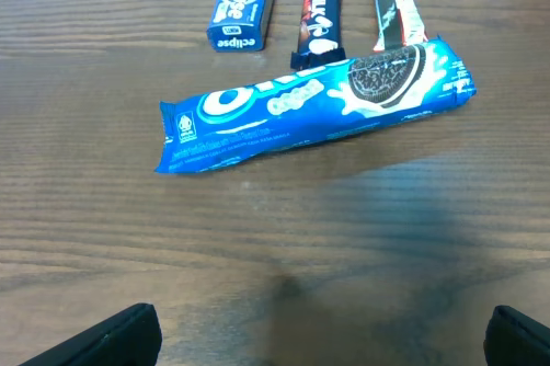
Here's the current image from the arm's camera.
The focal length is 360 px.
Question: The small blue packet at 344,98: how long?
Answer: About 170 millimeters

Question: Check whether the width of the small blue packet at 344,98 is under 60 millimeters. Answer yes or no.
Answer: Yes

